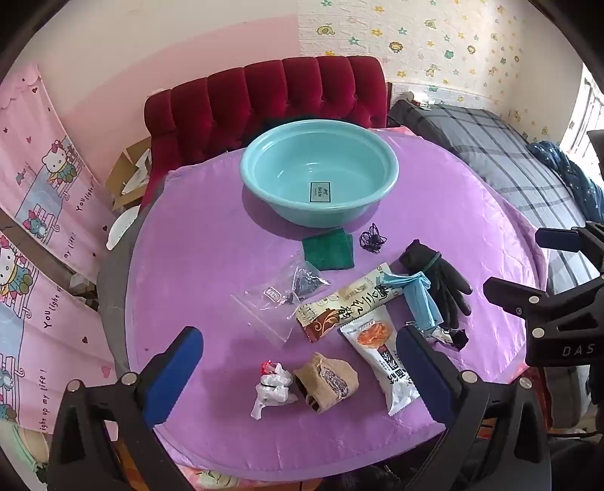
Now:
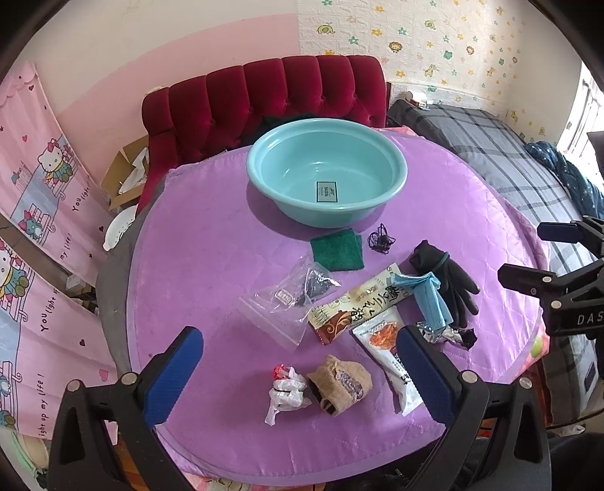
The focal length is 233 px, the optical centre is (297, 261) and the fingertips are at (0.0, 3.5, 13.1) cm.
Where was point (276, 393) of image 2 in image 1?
[262, 387]
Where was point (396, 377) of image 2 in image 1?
[383, 376]
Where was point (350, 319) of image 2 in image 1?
[337, 317]
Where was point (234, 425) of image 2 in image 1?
[225, 419]
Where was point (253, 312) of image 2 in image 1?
[244, 309]
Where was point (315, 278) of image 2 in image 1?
[304, 276]
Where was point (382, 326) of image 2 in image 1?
[371, 325]
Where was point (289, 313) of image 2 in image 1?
[278, 310]
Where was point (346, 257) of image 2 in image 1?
[336, 256]
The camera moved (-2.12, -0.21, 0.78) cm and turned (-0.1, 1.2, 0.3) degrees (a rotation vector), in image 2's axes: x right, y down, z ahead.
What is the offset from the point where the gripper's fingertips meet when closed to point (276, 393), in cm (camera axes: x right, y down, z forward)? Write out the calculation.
Match in image 1: (262, 387)
Lens distortion: too large to triangulate
Estimated depth ≈ 23.4 cm
Right of the camera ≈ -2.3 cm
Down from the camera ≈ 15.0 cm
Offset = (right, down, depth) - fingertips = (-2.3, 15.0, 23.4) - (0.0, 3.5, 13.1) = (-2.3, 11.5, 10.3) cm
Between the fingers? no
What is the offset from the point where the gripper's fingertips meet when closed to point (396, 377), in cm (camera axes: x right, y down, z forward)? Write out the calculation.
Match in image 1: (383, 376)
Lens distortion: too large to triangulate
Estimated depth ≈ 24.6 cm
Right of the camera ≈ 12.4 cm
Down from the camera ≈ 14.5 cm
Offset = (right, down, depth) - fingertips = (12.4, 14.5, 24.6) - (0.0, 3.5, 13.1) = (12.4, 11.0, 11.5) cm
Between the fingers? no
